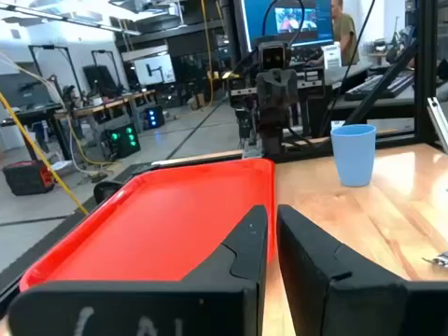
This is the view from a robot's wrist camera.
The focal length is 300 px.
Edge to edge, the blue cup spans 3 in.
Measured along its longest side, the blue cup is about 4 in.
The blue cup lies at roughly 20 in from the camera.
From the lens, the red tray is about 20 in away.
